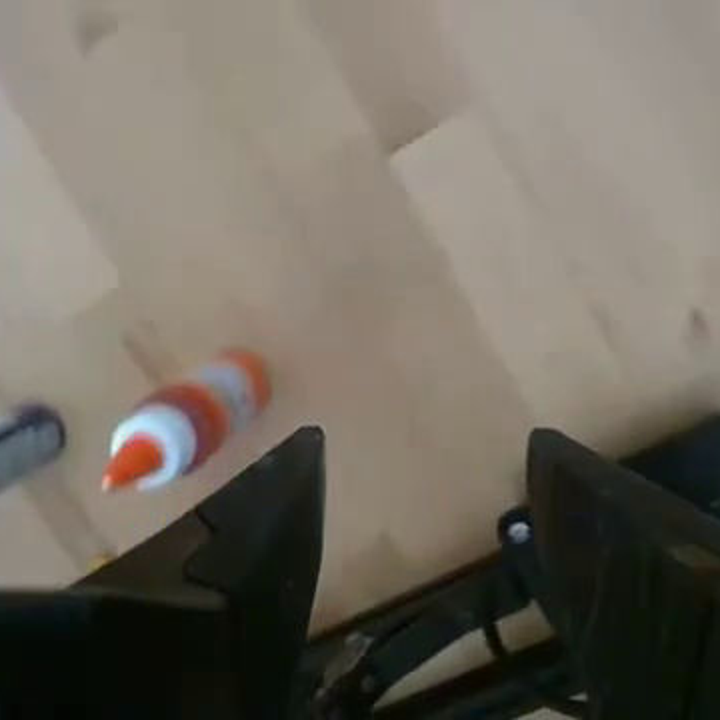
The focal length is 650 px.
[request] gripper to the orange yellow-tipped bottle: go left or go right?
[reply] left
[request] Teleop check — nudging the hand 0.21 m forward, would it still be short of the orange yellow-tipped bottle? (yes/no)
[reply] no
